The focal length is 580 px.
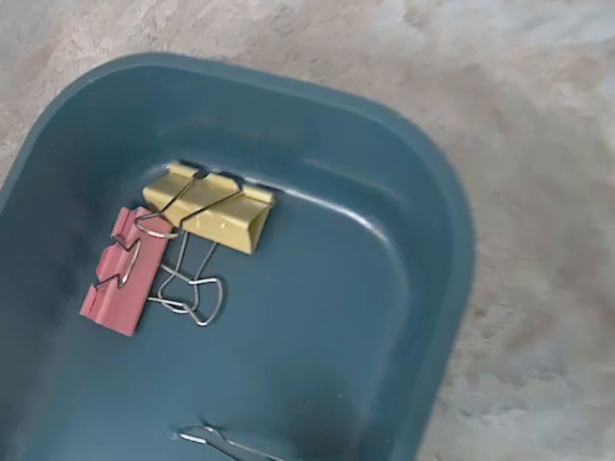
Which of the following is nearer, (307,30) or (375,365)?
(375,365)

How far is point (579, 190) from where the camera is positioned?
0.246m

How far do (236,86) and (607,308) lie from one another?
0.482 feet

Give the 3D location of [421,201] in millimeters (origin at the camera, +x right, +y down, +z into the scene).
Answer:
(34, -9, 206)

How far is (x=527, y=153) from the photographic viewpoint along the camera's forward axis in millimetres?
252

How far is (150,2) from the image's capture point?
301 mm

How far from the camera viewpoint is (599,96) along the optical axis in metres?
0.256

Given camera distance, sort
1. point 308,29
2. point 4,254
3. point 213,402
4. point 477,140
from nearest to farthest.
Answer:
point 4,254, point 213,402, point 477,140, point 308,29

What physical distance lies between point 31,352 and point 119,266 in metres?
0.054

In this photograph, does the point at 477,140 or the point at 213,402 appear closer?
the point at 213,402

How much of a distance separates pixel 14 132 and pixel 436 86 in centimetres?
21.4

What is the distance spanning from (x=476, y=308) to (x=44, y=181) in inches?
6.81

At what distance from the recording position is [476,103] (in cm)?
26.1

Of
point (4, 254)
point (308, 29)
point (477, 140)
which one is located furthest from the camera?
point (308, 29)

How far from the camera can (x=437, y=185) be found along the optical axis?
0.186 metres

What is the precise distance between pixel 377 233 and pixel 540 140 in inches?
2.71

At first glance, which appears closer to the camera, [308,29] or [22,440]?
[22,440]

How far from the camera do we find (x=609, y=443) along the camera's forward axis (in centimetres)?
22.2

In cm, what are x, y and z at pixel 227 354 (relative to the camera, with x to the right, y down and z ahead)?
(-3.5, 4.8, 23.9)

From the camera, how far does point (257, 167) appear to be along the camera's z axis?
25.4 centimetres

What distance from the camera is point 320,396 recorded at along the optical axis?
231 mm

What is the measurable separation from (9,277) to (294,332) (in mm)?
118

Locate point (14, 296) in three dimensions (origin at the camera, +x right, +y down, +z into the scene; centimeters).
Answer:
(-12.1, 2.6, 21.8)
